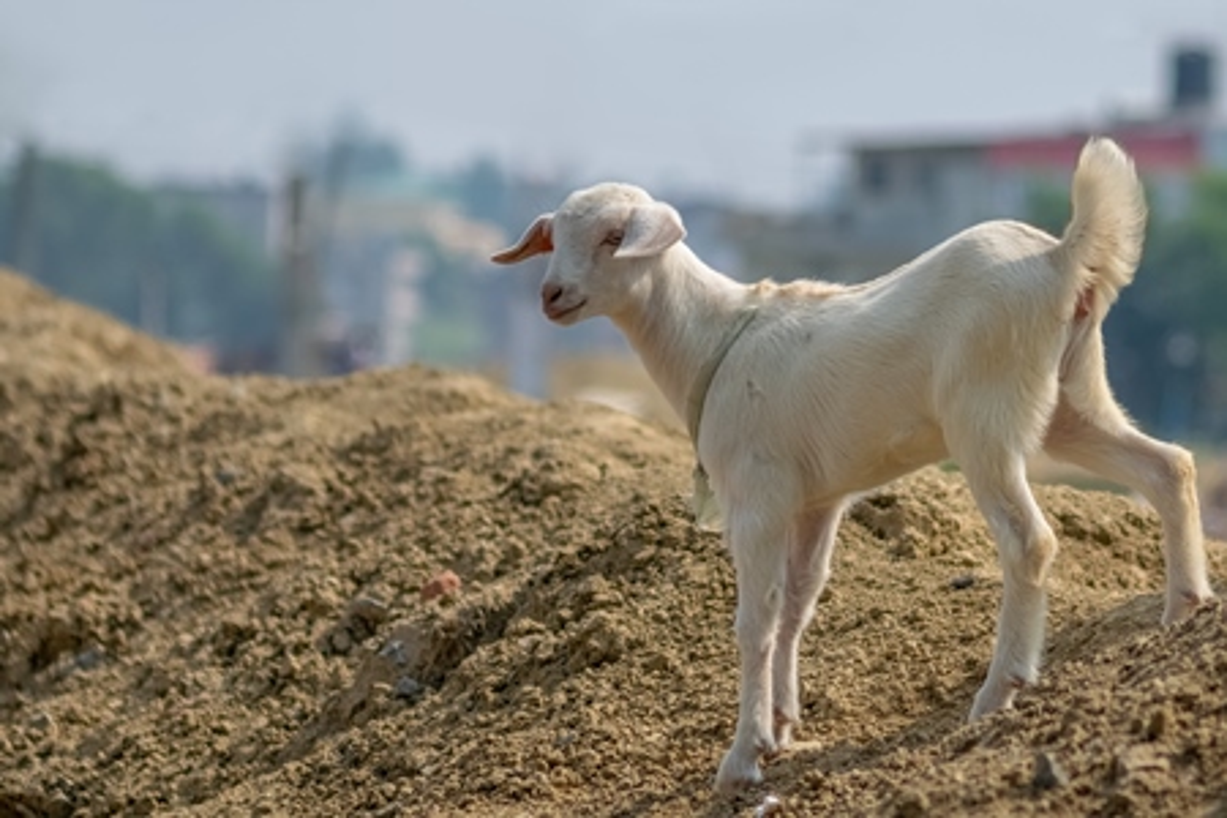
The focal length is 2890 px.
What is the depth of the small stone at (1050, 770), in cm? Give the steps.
Opposite edges: (1047, 751), (1047, 789)
Physical size ≈ 9.6 cm
Size in pixels = 789 − 751 = 38 px
Depth = focal length × physical size ÷ size in pixels = 2890 × 9.6 ÷ 38 = 730.1 cm
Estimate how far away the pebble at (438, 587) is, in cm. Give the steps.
Opposite edges: (420, 589), (461, 581)
Physical size ≈ 16.2 cm
Size in pixels = √((461 − 420)² + (589 − 581)²) = 42 px
Depth = focal length × physical size ÷ size in pixels = 2890 × 16.2 ÷ 42 = 1114.7 cm
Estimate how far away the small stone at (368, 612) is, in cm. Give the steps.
Opposite edges: (351, 603), (386, 618)
Physical size ≈ 15.2 cm
Size in pixels = √((386 − 351)² + (618 − 603)²) = 38 px
Depth = focal length × physical size ÷ size in pixels = 2890 × 15.2 ÷ 38 = 1156.0 cm
